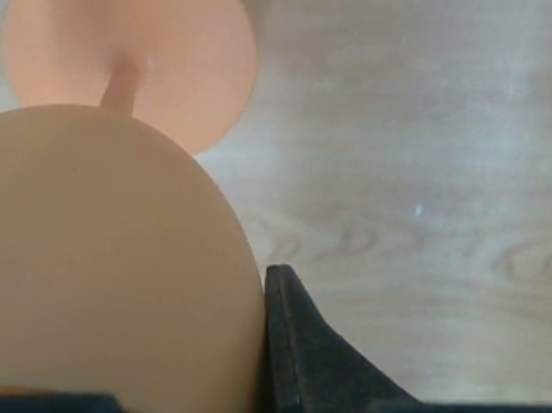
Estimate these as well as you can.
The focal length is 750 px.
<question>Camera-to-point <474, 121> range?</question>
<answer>10.5 inches</answer>
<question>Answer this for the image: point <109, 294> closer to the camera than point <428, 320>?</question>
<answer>Yes</answer>
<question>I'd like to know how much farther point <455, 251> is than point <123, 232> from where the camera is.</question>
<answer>7.6 inches</answer>
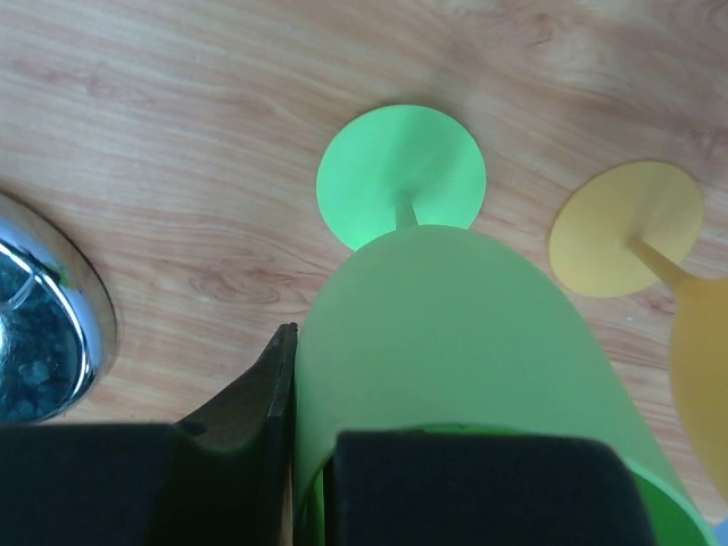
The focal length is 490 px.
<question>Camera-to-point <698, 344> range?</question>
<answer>6.4 inches</answer>
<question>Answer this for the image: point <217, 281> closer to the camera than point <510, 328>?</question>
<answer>No</answer>
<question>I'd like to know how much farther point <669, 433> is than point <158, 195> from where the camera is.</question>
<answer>4.5 inches</answer>
